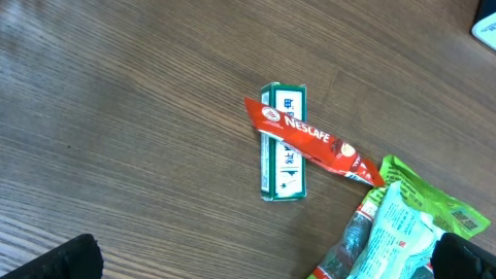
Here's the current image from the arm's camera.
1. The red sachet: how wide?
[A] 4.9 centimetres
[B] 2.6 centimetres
B
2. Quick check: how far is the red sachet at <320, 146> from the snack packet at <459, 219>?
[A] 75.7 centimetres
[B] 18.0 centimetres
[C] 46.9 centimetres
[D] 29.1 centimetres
B
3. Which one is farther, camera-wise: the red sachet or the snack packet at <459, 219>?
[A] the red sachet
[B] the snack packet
B
